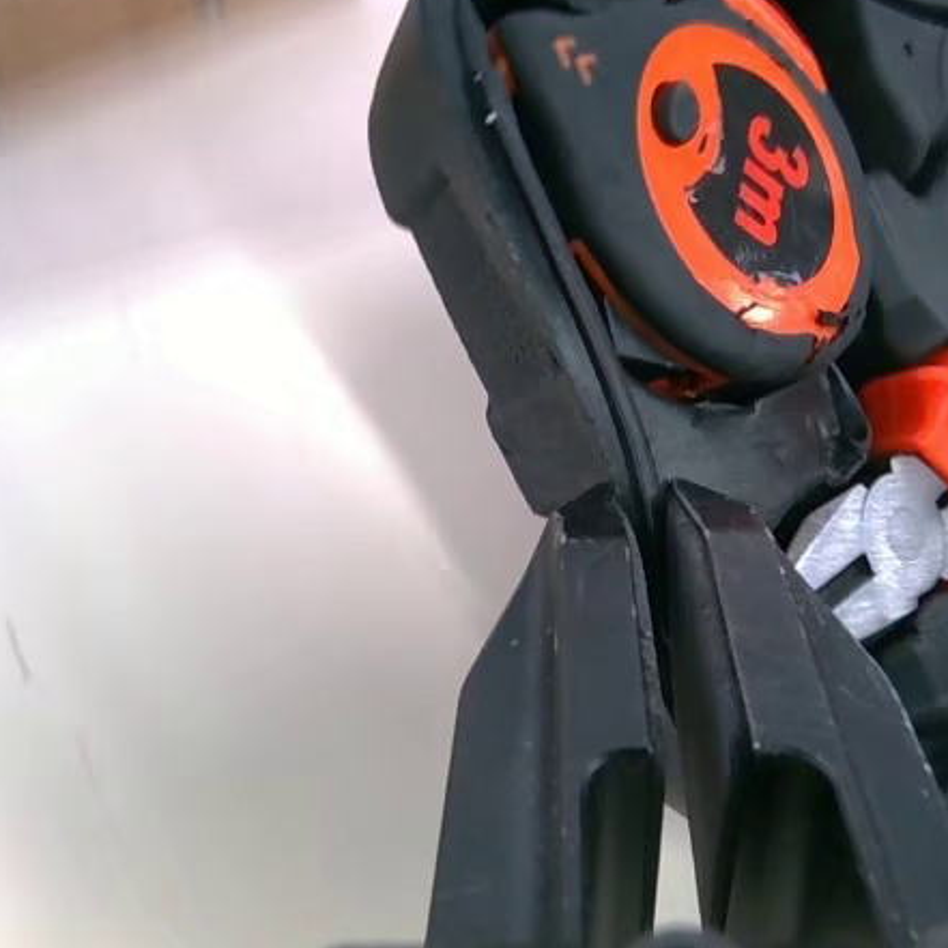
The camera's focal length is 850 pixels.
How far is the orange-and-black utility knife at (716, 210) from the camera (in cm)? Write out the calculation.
Actual size ≈ 4.7 cm
Endpoints: (632, 5), (786, 380)
Size in pixels = sqrt((786 - 632)^2 + (380 - 5)^2) = 405 px
Depth = focal length * actual size / size in pixels = 850 * 4.7 / 405 = 9.9 cm
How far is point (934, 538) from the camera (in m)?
0.12
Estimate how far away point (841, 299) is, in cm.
10.5
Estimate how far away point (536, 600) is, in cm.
7.1
